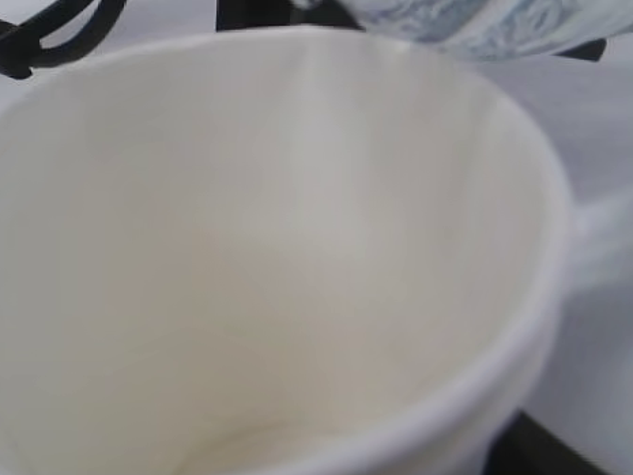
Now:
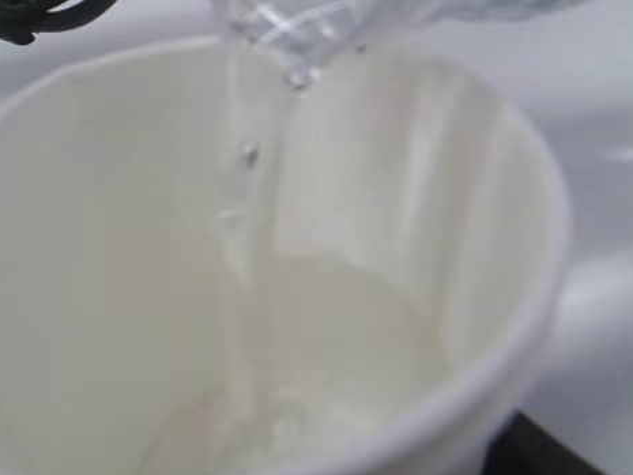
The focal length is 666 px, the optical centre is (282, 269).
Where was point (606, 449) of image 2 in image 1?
out of view
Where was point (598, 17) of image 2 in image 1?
out of view
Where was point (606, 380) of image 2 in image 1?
out of view
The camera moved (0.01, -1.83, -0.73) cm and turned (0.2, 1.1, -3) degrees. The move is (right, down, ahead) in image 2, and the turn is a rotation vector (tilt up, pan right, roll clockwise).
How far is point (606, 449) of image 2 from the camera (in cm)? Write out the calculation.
Match in image 1: out of view, so can't triangulate
Depth by eye ≈ 16.3 cm
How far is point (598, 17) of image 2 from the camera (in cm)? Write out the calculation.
Match in image 1: out of view, so can't triangulate
Depth by eye ≈ 35.8 cm
